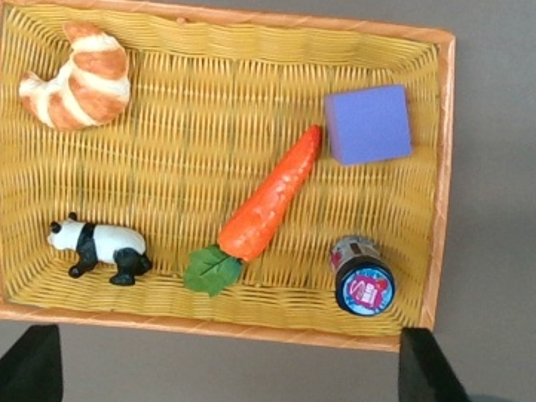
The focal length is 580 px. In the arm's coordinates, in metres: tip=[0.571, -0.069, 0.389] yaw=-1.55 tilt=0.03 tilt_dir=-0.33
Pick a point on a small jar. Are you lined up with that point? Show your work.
Small jar: pixel (365, 290)
Where the gripper would land: (252, 185)
Error right in the picture: about 0.093 m
Error up in the picture: about -0.078 m
Picture right, in the arm's axes = (cos(yaw), sin(yaw)) = (cos(-1.55), sin(-1.55)) = (0.021, -1.000)
Picture up, in the arm's axes = (-sin(yaw), cos(yaw)) = (1.000, 0.021)
Move = error right * picture right + error up * picture up = 0.093 * (0.021, -1.000) + (-0.078) * (1.000, 0.021) = (-0.076, -0.095) m
Target = tip + move = (0.571, -0.069) + (-0.076, -0.095) = (0.495, -0.164) m
Length of the move = sqrt((-0.076)^2 + (-0.095)^2) = 0.122 m
Lined up (within 0.02 m)? 0.122 >= 0.02, so no
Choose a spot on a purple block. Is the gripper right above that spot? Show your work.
Purple block: pixel (368, 122)
Where the gripper would land: (252, 185)
Error right in the picture: about 0.099 m
Error up in the picture: about 0.059 m
Picture right, in the arm's axes = (cos(yaw), sin(yaw)) = (cos(-1.55), sin(-1.55)) = (0.021, -1.000)
Picture up, in the arm's axes = (-sin(yaw), cos(yaw)) = (1.000, 0.021)
Move = error right * picture right + error up * picture up = 0.099 * (0.021, -1.000) + 0.059 * (1.000, 0.021) = (0.061, -0.098) m
Target = tip + move = (0.571, -0.069) + (0.061, -0.098) = (0.632, -0.167) m
Length of the move = sqrt(0.061^2 + (-0.098)^2) = 0.115 m
Lined up (within 0.02 m)? 0.115 >= 0.02, so no
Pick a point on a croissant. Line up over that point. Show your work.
Croissant: pixel (88, 92)
Where the gripper would land: (252, 185)
Error right in the picture: about -0.138 m
Error up in the picture: about 0.090 m
Picture right, in the arm's axes = (cos(yaw), sin(yaw)) = (cos(-1.55), sin(-1.55)) = (0.021, -1.000)
Picture up, in the arm's axes = (-sin(yaw), cos(yaw)) = (1.000, 0.021)
Move = error right * picture right + error up * picture up = -0.138 * (0.021, -1.000) + 0.090 * (1.000, 0.021) = (0.087, 0.140) m
Target = tip + move = (0.571, -0.069) + (0.087, 0.140) = (0.658, 0.071) m
Length of the move = sqrt(0.087^2 + 0.140^2) = 0.165 m
Lined up already (within 0.02 m)? 0.165 >= 0.02, so no
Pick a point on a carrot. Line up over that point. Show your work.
Carrot: pixel (247, 235)
Where the gripper would land: (252, 185)
Error right in the picture: about -0.005 m
Error up in the picture: about -0.040 m
Picture right, in the arm's axes = (cos(yaw), sin(yaw)) = (cos(-1.55), sin(-1.55)) = (0.021, -1.000)
Picture up, in the arm's axes = (-sin(yaw), cos(yaw)) = (1.000, 0.021)
Move = error right * picture right + error up * picture up = -0.005 * (0.021, -1.000) + (-0.040) * (1.000, 0.021) = (-0.040, 0.004) m
Target = tip + move = (0.571, -0.069) + (-0.040, 0.004) = (0.531, -0.065) m
Length of the move = sqrt((-0.040)^2 + 0.004^2) = 0.040 m
Lined up already (within 0.02 m)? 0.040 >= 0.02, so no
